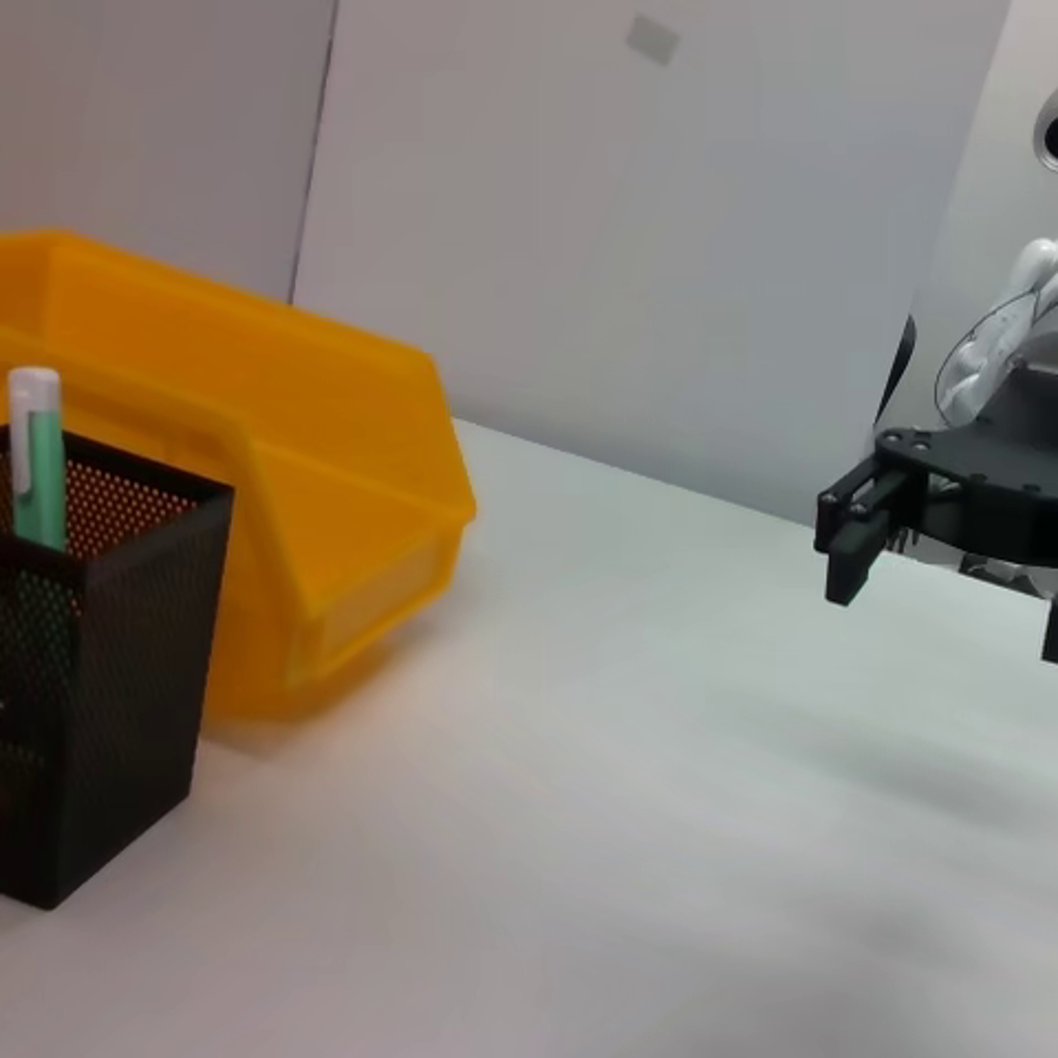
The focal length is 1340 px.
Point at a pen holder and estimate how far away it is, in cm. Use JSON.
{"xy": [89, 664], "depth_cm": 35.5}
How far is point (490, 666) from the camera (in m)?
0.58
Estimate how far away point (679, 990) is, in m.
0.41
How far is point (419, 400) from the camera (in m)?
0.56
